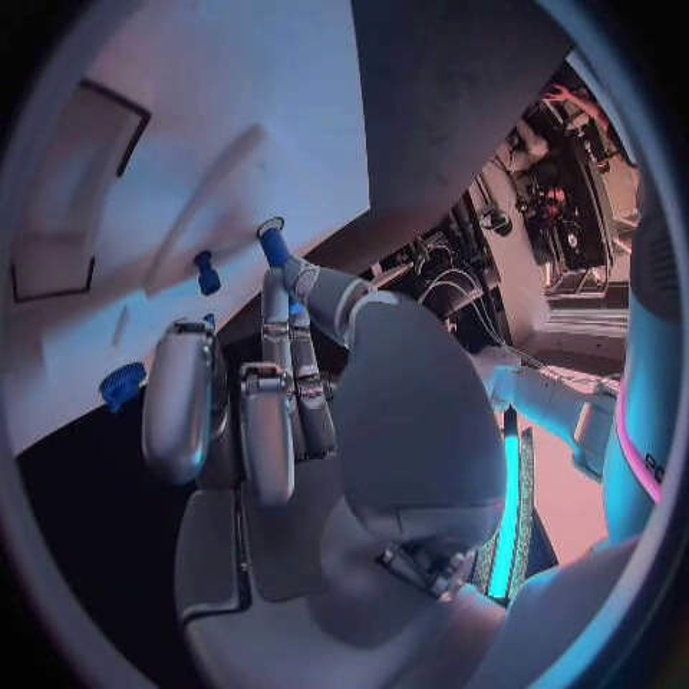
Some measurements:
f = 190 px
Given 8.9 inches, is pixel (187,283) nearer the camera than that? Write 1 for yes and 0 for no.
1
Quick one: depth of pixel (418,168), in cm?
16.7 centimetres
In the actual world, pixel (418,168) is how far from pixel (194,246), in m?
0.217 metres
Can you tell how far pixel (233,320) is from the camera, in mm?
281 millimetres
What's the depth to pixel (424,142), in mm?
126 millimetres
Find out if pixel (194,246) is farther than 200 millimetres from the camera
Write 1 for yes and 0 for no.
0
